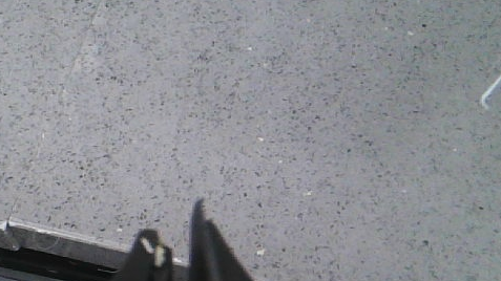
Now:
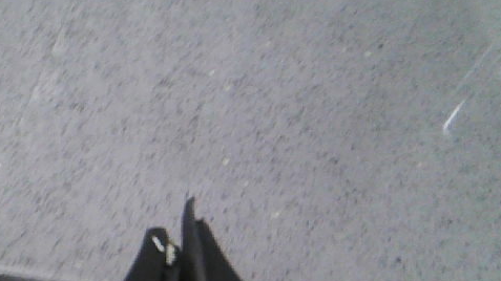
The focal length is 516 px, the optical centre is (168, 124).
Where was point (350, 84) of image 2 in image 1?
[389, 64]
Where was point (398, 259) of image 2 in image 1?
[426, 242]
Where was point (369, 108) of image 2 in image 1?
[407, 90]
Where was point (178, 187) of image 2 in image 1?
[213, 162]
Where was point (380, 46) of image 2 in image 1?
[424, 25]
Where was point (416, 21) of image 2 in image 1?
[461, 0]
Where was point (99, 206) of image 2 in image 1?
[137, 177]
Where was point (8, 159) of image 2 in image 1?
[52, 129]
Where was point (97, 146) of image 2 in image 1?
[136, 119]
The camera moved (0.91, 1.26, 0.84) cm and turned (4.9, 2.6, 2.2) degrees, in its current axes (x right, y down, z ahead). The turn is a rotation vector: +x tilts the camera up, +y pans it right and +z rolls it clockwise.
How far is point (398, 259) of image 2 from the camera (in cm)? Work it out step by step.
In image 1: (426, 242)
Lens distortion: small
With the camera's turn undone = (426, 242) rotated by (-4.9, -2.6, -2.2) degrees = (408, 277)
Disparity in y = 277 - 259 = 18 px
Pixels from centre = 277 - 124 = 153 px
Depth = (focal length * move down - pixels from centre * move ahead) / disparity = (516 * 1.26 - 153 * 0.84) / 18 = (650.16 - 128.52) / 18 = 521.64 / 18 = 29.0 cm
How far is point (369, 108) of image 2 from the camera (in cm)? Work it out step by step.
In image 1: (407, 90)
Lens distortion: small
With the camera's turn undone = (407, 90) rotated by (-4.9, -2.6, -2.2) degrees = (378, 126)
Disparity in y = 126 - 108 = 18 px
Pixels from centre = 126 - 124 = 2 px
Depth = (focal length * move down - pixels from centre * move ahead) / disparity = (516 * 1.26 - 2 * 0.84) / 18 = (650.16 - 1.68) / 18 = 648.48 / 18 = 36.0 cm
